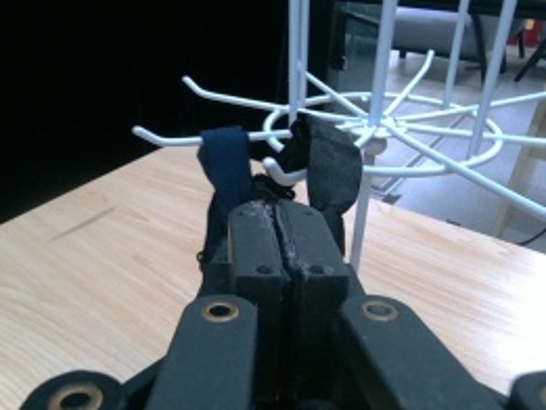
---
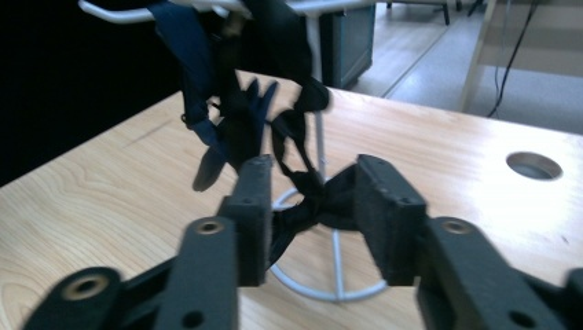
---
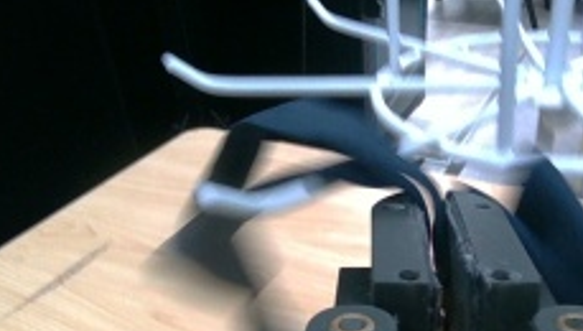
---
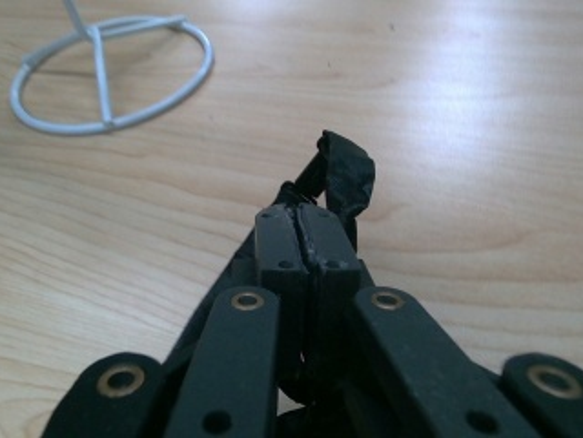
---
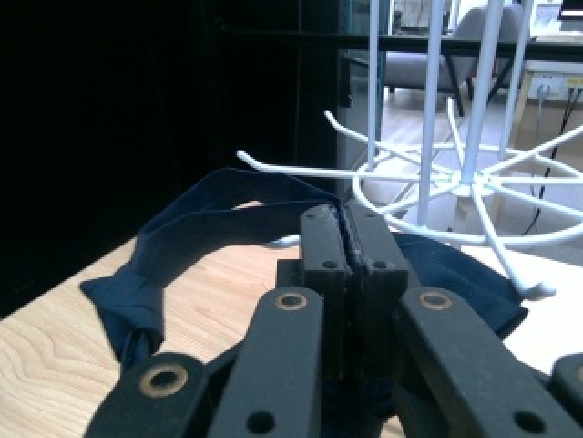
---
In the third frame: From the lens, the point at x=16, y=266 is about 17.5 inches away.
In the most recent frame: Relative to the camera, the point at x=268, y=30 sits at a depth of 52.1 inches.
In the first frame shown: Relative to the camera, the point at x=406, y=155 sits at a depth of 85.2 inches.
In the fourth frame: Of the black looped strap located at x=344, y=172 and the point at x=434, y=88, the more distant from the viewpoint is the point at x=434, y=88.
